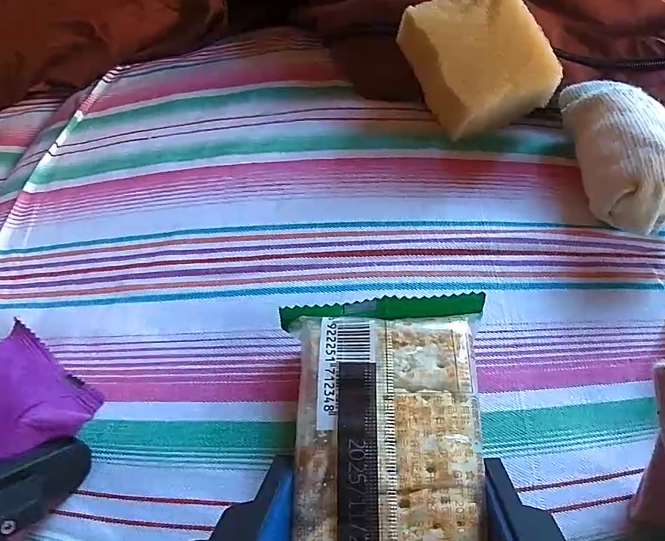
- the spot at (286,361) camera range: 0.140 meters.
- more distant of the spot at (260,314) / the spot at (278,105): The spot at (278,105).
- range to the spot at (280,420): 0.128 meters.
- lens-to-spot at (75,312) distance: 0.157 meters.
